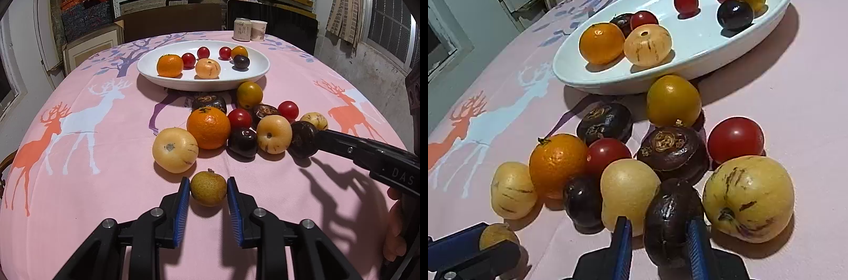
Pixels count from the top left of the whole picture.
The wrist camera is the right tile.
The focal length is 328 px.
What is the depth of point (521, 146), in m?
0.30
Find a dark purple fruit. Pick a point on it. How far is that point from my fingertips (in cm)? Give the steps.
Where the fingertips would meet: pixel (664, 234), depth ≈ 12.9 cm
Dark purple fruit: pixel (670, 223), depth ≈ 13.3 cm
Forward = object depth − fingertip depth = 13.3 − 12.9 = 0.4 cm
Right of the fingertips ≈ 0.3 cm
Down from the fingertips ≈ -0.4 cm
Distance = √(forward² + right² + down²) = √(0.4² + 0.3² + (-0.4)²) = 0.6 cm
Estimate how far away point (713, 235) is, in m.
0.16
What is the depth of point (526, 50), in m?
0.52
